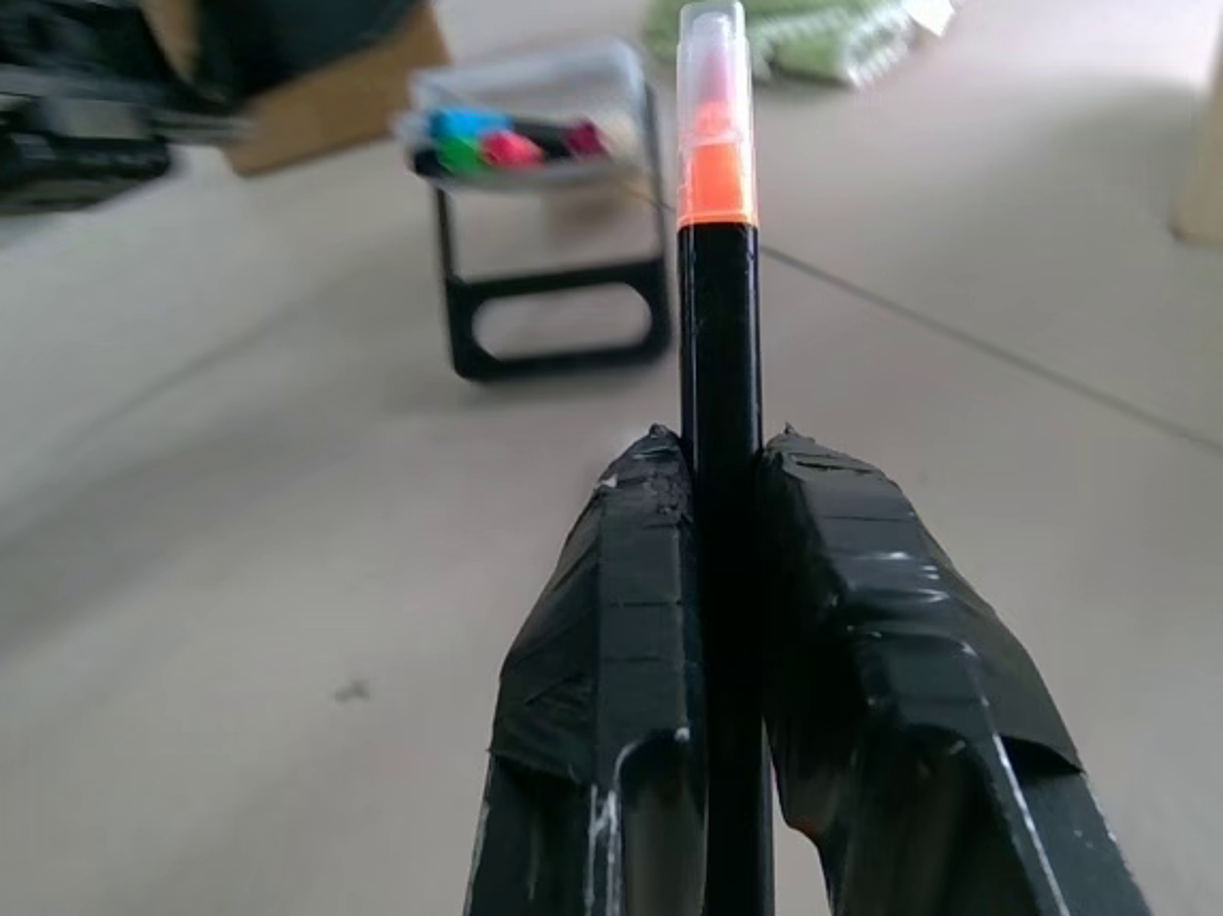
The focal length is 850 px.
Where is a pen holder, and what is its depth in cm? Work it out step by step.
Pixel: (568, 114)
Edge pixels: (515, 57), (568, 369)
Size in pixels = √((568 - 515)² + (369 - 57)²) = 316 px
Actual size ≈ 10.2 cm
Depth = focal length × actual size / size in pixels = 850 × 10.2 / 316 = 27.4 cm
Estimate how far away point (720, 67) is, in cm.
10.9
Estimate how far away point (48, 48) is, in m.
0.156
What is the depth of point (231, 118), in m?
0.193
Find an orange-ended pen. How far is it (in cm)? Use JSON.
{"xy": [716, 210], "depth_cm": 9.9}
